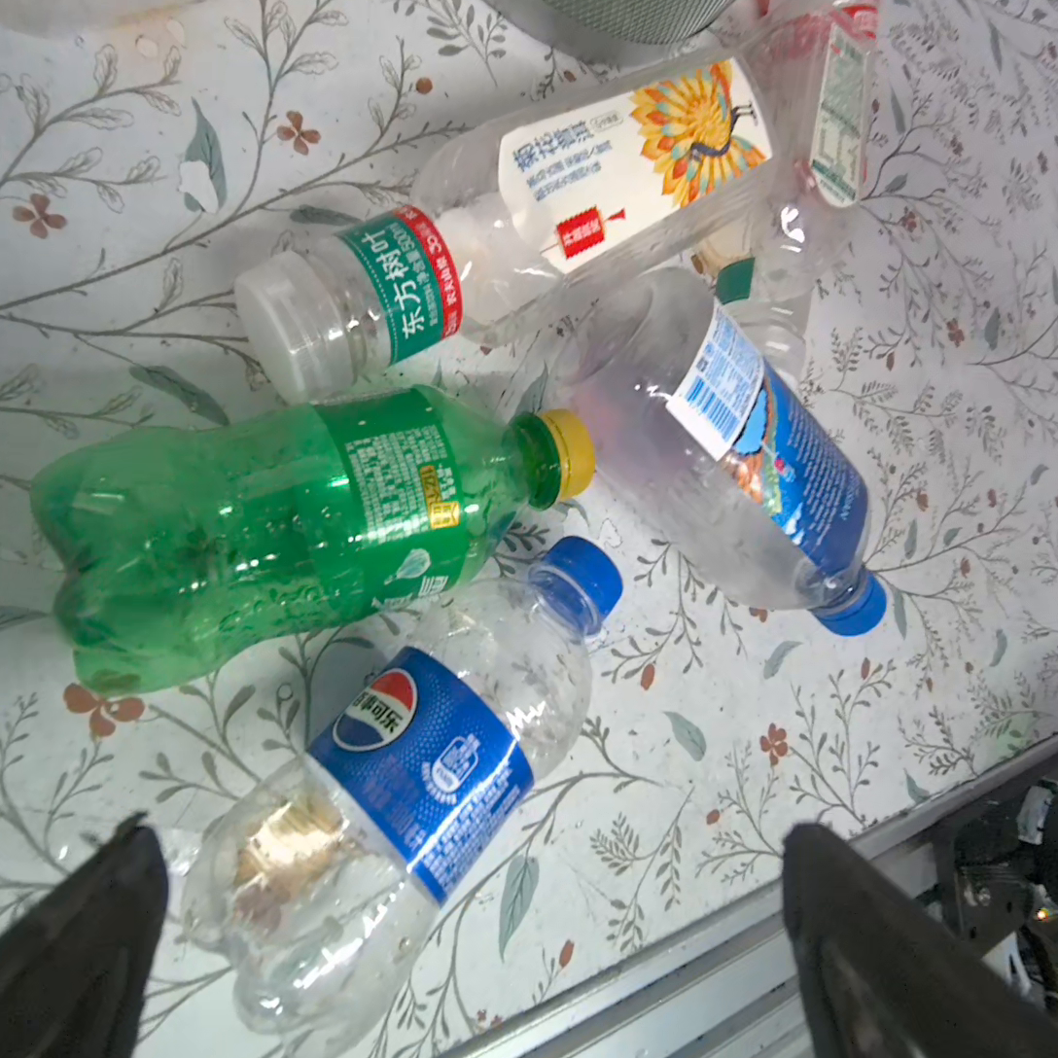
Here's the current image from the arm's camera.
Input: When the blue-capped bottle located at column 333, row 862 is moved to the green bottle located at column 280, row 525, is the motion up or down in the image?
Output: up
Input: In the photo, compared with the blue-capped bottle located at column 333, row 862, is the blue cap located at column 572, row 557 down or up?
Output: up
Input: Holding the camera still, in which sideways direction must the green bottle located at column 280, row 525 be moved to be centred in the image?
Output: right
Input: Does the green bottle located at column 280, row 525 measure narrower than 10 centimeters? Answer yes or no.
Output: yes
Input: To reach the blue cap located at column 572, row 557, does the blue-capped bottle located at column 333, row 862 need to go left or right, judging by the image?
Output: right
